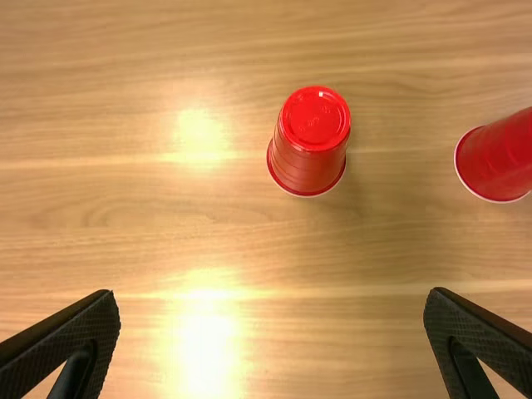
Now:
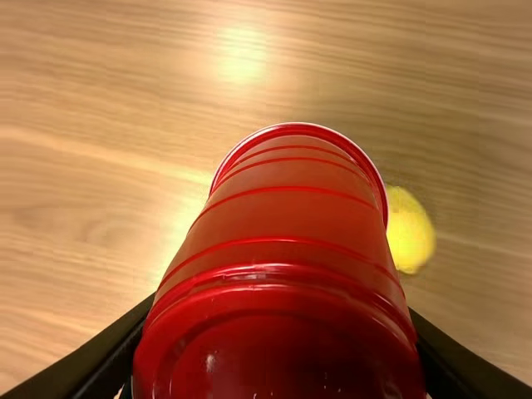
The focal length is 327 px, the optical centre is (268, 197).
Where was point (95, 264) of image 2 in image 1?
[98, 242]
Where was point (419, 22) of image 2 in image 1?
[280, 33]
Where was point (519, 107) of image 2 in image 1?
[357, 63]
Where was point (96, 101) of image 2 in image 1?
[83, 128]
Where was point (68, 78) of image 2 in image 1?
[62, 119]
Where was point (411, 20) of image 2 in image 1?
[275, 32]
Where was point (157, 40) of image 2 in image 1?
[119, 81]
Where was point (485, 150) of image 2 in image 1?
[346, 92]
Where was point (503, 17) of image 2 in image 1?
[328, 19]
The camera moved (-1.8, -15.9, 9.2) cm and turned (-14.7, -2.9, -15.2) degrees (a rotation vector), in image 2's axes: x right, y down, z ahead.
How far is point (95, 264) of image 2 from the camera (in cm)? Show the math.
Same point in image 1: (98, 242)
Lens distortion: small
Corrected for the turn = (98, 242) rotated by (14.7, 2.9, 15.2) degrees = (121, 115)
Shift in y = 115 - 264 = -149 px
Pixels from centre = 115 - 197 = -82 px
Depth = (focal length * move down - pixels from centre * move ahead) / shift = (327 * (-15.9) - (-82) * 9.2) / (-149) = (-5199.3 - (-754.4)) / (-149) = -4444.9 / (-149) = 29.8 cm
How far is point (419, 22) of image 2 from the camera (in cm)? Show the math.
Same point in image 1: (280, 33)
Lens distortion: small
Corrected for the turn = (280, 33) rotated by (14.7, 2.9, 15.2) degrees = (364, -77)
Shift in y = -77 - 22 = -99 px
Pixels from centre = -77 - 197 = -274 px
Depth = (focal length * move down - pixels from centre * move ahead) / shift = (327 * (-15.9) - (-274) * 9.2) / (-99) = (-5199.3 - (-2520.8)) / (-99) = -2678.5 / (-99) = 27.1 cm
